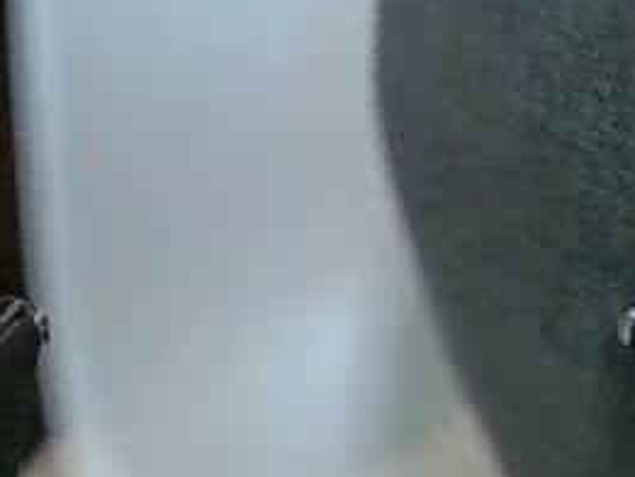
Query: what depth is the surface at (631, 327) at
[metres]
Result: 0.103 m from the camera.
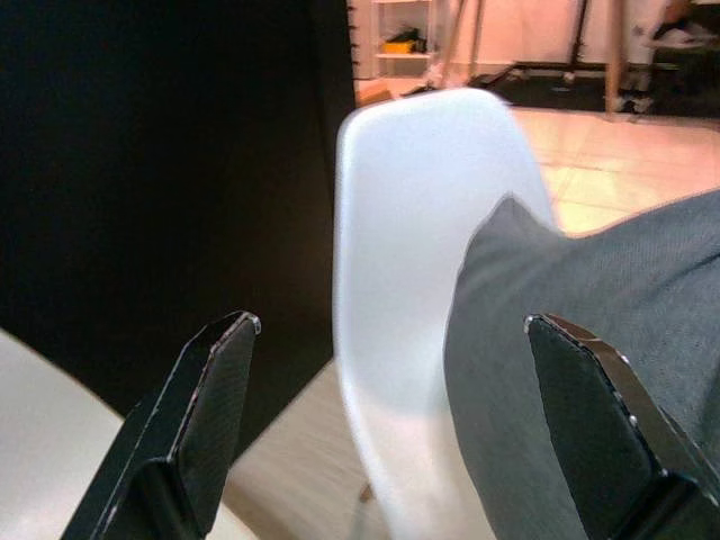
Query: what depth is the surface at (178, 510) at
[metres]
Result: 0.070 m from the camera.
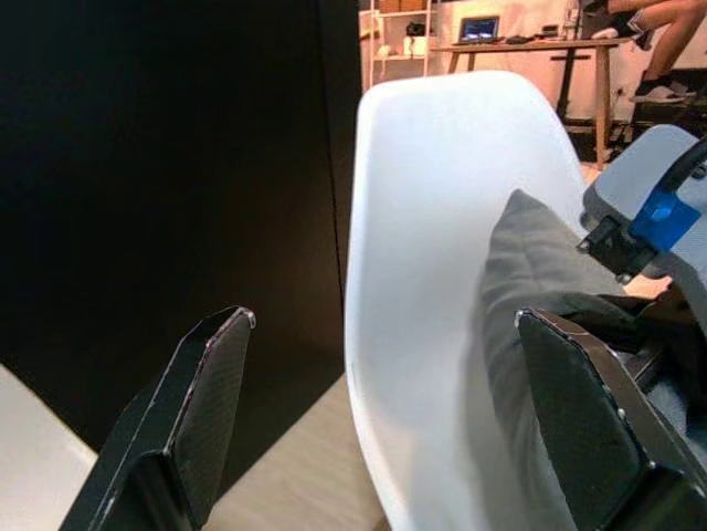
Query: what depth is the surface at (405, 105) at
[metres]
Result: 0.488 m from the camera.
